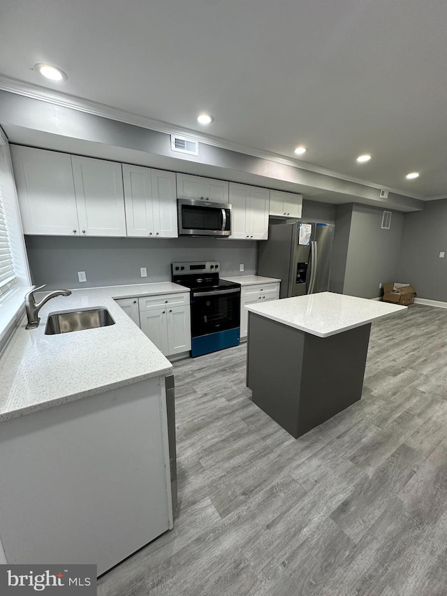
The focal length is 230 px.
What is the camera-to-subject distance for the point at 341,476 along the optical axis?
4.95ft

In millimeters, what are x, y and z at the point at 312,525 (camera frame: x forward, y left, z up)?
(1243, -478, -1217)

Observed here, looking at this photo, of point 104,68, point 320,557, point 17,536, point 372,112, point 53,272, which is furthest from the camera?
point 53,272

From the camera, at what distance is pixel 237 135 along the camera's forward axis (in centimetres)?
243

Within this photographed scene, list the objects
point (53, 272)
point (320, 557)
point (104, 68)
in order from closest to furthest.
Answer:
point (320, 557) → point (104, 68) → point (53, 272)

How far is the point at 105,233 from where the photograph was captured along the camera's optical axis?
97.5 inches

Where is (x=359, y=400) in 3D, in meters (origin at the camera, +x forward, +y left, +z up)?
(2.24, -1.31, -0.99)

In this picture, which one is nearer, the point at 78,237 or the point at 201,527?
the point at 201,527

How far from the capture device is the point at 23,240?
6.87ft

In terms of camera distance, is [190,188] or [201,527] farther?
[190,188]

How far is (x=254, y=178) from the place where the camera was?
9.98 ft

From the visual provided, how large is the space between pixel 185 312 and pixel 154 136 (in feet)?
6.07

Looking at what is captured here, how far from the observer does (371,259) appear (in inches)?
217

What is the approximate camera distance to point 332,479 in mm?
1487

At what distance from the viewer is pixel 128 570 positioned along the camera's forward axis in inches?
41.8

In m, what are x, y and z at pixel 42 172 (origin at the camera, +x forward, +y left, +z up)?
(2.12, 1.66, 1.14)

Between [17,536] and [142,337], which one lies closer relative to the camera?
[17,536]

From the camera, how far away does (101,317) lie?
6.53ft

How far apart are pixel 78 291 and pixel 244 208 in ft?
7.92

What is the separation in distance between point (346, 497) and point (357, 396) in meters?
1.02

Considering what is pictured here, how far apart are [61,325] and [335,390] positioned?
2.33 meters

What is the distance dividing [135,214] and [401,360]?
3759mm

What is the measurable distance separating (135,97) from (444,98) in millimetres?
2433
